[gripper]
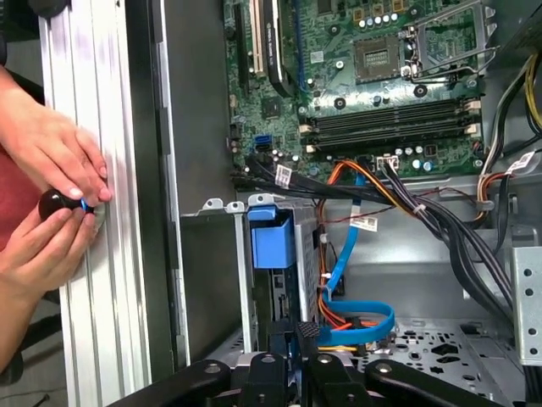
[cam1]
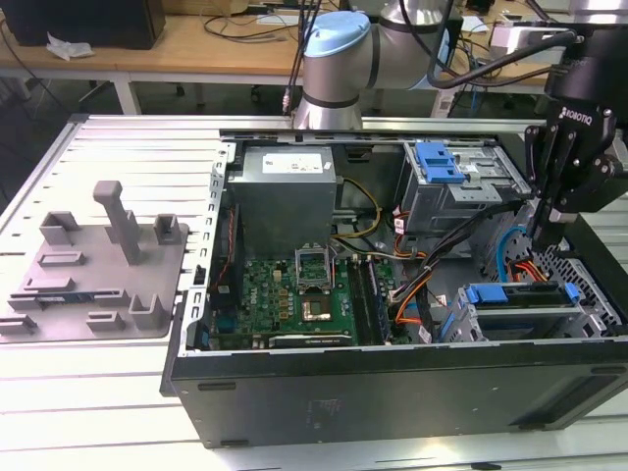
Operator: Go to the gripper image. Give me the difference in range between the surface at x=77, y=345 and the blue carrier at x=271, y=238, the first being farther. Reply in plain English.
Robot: Roughly 10.0 inches.
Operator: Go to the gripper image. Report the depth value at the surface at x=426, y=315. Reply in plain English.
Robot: It's 13.2 inches away.
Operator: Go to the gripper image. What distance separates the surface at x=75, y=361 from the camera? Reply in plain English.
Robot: About 18.6 inches.
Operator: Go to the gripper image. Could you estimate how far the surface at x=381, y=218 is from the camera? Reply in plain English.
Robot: It's roughly 13.6 inches from the lens.
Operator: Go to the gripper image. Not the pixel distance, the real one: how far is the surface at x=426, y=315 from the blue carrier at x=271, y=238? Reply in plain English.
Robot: About 8.5 inches, straight-line.
